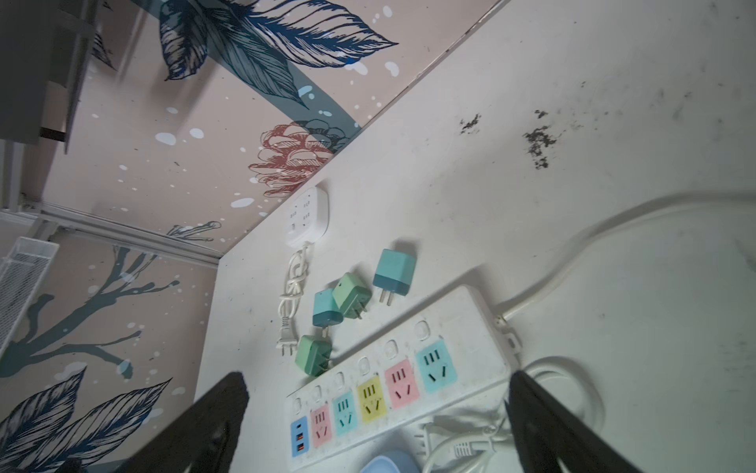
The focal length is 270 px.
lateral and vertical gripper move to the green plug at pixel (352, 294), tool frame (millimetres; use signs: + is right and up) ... [-28, -136]
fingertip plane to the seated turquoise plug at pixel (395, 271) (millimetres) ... 197
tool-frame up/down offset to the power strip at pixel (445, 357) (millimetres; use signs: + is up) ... -114
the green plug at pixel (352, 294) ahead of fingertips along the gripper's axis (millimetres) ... 214
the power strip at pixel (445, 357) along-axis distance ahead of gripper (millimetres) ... 104
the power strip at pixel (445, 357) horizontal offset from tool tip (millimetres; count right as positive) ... +63
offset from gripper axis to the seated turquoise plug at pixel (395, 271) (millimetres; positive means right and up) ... [+24, -92]
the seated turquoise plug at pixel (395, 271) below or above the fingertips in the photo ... above
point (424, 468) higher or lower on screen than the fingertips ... lower
